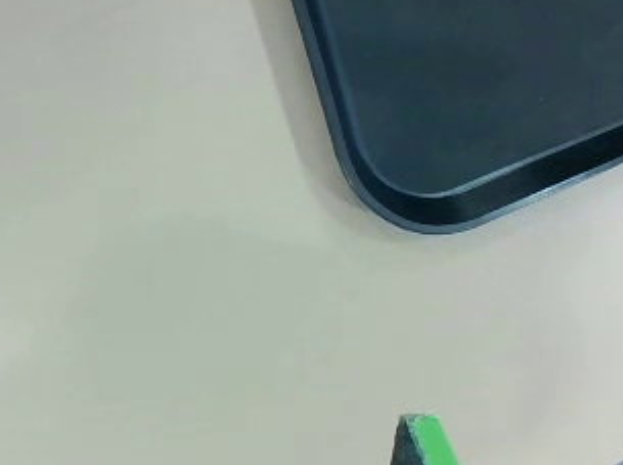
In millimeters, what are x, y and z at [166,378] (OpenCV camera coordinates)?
(-66, 67, 330)

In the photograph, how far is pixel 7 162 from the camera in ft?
0.907

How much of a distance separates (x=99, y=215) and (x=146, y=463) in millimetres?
129

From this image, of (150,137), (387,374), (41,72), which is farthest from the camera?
(387,374)

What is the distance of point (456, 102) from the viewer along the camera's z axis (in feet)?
1.101

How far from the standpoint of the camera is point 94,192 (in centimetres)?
29.3

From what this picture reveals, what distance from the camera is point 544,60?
1.134 ft

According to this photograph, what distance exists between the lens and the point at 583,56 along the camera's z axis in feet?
1.160

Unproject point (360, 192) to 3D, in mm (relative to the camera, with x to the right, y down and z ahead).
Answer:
(22, -17, 321)

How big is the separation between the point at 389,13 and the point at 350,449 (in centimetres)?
22.2

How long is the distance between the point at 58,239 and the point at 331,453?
0.603 ft

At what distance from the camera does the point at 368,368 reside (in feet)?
1.207

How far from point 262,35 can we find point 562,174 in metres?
0.167

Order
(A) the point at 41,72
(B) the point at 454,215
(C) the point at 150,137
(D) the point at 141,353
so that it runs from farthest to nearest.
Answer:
(B) the point at 454,215, (D) the point at 141,353, (C) the point at 150,137, (A) the point at 41,72

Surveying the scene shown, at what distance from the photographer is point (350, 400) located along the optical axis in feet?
1.214

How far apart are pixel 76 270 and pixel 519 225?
0.221m

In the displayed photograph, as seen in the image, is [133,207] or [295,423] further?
[295,423]

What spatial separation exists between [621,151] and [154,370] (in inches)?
10.38

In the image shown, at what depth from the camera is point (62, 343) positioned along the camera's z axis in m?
0.308

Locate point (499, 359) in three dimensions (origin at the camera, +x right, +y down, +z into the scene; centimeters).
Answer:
(10.6, 6.9, 39.7)

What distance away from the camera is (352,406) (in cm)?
37.2

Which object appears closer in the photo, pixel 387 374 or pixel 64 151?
pixel 64 151

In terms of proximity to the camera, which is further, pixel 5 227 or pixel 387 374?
pixel 387 374
